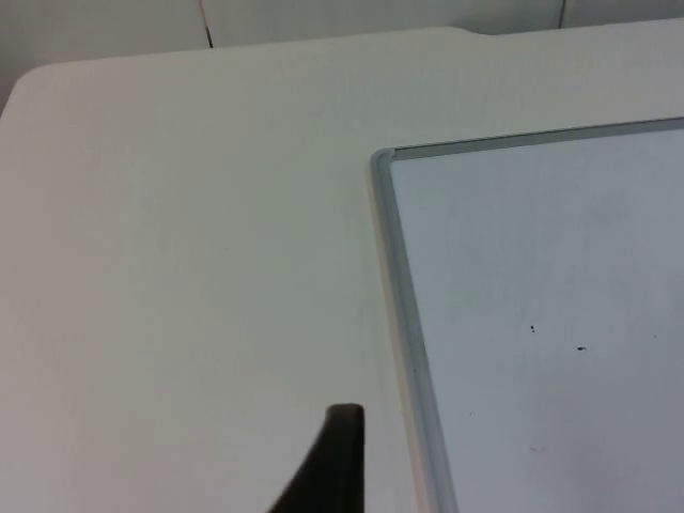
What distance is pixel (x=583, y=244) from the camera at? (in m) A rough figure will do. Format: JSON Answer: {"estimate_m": 0.52}
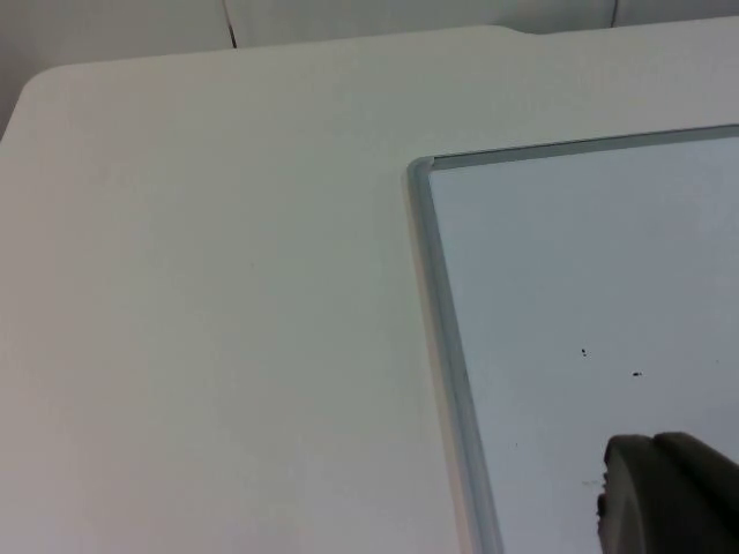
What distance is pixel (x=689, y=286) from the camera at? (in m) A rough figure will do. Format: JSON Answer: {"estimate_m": 0.50}
